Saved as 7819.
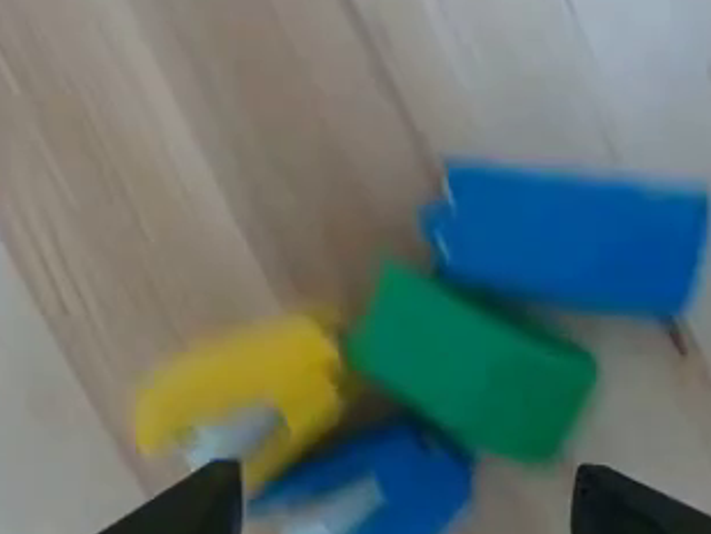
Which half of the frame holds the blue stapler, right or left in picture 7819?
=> Right.
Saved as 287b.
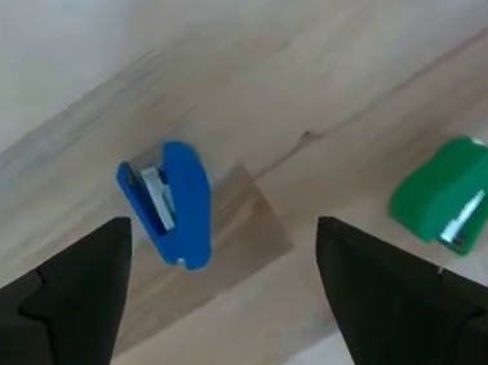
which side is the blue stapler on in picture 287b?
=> Left.
